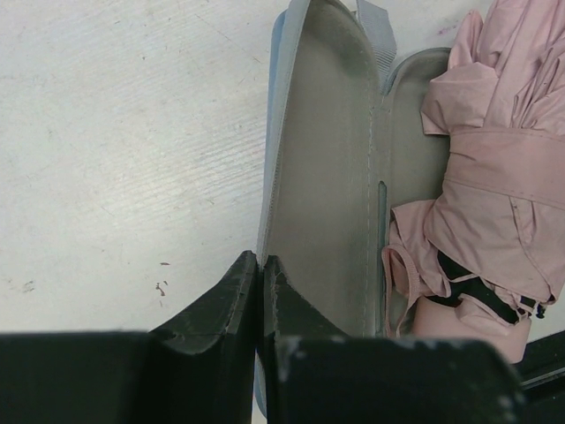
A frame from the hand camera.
how far away is the raised case lid @ (326, 160) from the camera in this shot
[A] 0.19 metres
[B] 0.32 metres
Answer: A
Is pixel (380, 121) set back farther from the camera than pixel (561, 178)?
[A] No
[B] Yes
Answer: B
is pixel (143, 258) nearer to camera compared to pixel (306, 33)
[A] Yes
[B] No
Answer: B
What's the distance to pixel (92, 102) from the camera position?
[A] 0.23 metres
[B] 0.11 metres
Answer: A
Estimate the real-world distance between the raised case lid @ (326, 160) and pixel (92, 102).
[A] 0.28 metres
[B] 0.54 metres
[C] 0.08 metres
[D] 0.15 metres
Answer: D
Depth of pixel (386, 96) from the viewer?
[A] 0.22 metres
[B] 0.15 metres
Answer: A
How much distance separates the camera from pixel (182, 208)?
[A] 1.10 metres
[B] 0.39 metres
[C] 0.65 metres
[D] 0.23 metres
Answer: D
Distance from pixel (380, 121) to pixel (182, 208)?
[A] 0.07 metres
[B] 0.13 metres
Answer: B
